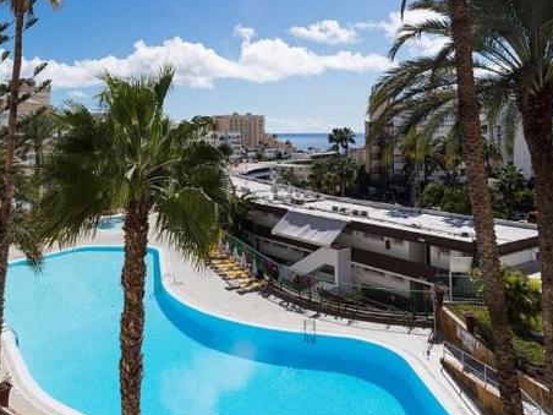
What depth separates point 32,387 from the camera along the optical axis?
47.9 feet

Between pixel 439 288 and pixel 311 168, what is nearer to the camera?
pixel 439 288

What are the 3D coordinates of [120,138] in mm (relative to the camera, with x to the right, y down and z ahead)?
(-2097, -916, 6530)

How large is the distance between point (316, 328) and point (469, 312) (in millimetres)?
5058

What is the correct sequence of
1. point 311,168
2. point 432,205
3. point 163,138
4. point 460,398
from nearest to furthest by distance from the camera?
point 163,138 < point 460,398 < point 432,205 < point 311,168

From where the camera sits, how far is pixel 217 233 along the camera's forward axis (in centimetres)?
693

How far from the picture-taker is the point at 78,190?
6.55 m

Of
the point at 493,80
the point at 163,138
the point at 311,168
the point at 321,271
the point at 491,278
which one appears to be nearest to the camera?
the point at 163,138

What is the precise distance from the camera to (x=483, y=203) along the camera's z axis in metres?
8.75

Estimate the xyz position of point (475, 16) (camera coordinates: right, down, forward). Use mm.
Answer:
(3524, -3566, 9934)

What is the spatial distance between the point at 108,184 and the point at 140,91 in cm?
133

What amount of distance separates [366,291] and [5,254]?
17.0m

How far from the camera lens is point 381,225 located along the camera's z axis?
2545 centimetres

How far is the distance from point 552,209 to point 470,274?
11.6 metres

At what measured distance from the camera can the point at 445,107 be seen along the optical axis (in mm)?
11709

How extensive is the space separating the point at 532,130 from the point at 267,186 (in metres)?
30.7

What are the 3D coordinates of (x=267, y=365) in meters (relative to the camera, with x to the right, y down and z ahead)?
(-0.55, 5.14, 18.49)

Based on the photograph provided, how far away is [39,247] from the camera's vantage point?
8.85 metres

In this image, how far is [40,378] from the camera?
637 inches

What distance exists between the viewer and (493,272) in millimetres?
8818

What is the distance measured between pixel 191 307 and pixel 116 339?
3.29 m

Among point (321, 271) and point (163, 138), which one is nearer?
point (163, 138)
